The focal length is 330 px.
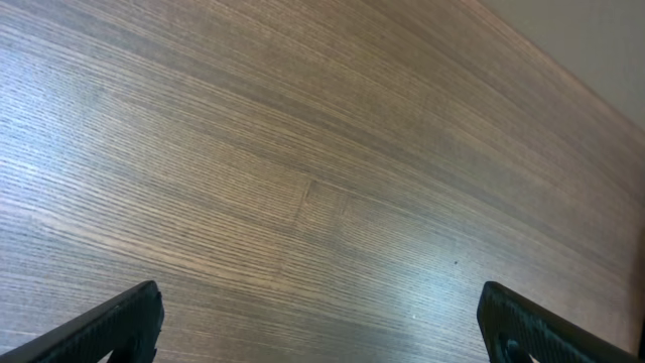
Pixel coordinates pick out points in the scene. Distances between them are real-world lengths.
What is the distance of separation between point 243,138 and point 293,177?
0.051 metres

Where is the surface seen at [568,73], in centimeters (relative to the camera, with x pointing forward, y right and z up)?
(44.5, 33.9, 15.0)

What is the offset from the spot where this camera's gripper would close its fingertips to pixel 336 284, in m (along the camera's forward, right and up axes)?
(0.182, 0.012, -0.053)

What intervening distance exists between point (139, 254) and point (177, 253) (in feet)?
0.079

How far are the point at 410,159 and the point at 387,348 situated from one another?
0.576ft

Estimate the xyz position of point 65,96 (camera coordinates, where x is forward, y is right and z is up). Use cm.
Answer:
(21.4, -17.0, 5.7)

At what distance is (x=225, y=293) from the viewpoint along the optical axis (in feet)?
0.790

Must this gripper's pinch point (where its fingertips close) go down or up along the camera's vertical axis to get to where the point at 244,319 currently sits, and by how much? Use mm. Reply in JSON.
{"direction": "down", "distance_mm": 69}

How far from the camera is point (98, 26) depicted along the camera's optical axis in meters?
0.226

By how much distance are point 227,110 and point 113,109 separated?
0.077 metres

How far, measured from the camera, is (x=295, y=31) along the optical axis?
0.286 metres

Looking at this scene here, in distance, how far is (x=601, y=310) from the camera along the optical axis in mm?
422

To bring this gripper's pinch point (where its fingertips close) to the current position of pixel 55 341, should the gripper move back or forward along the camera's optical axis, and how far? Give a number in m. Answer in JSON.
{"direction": "back", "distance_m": 0.034}

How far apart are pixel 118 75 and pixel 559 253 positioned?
1.630ft

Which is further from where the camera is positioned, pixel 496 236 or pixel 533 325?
pixel 496 236

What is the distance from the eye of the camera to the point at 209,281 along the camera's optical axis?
23.8 cm

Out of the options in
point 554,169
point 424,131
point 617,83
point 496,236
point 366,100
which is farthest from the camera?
point 617,83

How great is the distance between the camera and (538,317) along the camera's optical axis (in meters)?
0.071

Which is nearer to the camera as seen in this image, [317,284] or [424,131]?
[317,284]

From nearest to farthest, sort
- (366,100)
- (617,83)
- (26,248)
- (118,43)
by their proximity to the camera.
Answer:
(26,248)
(118,43)
(366,100)
(617,83)

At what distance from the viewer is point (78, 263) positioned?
0.207 metres

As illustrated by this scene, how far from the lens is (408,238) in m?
0.312

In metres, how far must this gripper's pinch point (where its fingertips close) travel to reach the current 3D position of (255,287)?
0.169

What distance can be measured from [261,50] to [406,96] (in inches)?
5.84

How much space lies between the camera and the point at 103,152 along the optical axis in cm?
21.9

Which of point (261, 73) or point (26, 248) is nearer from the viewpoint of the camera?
point (26, 248)

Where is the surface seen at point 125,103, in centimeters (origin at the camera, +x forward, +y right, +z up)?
(22.8, -13.9, 5.5)
